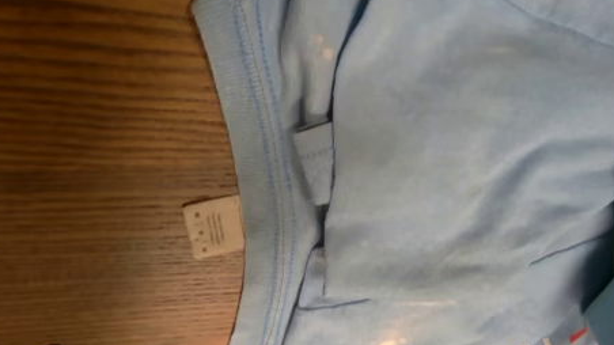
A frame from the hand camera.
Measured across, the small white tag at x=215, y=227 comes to 0.9 inches.
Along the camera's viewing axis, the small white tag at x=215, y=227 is 7.4 inches out.
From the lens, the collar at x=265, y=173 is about 7.0 inches away.
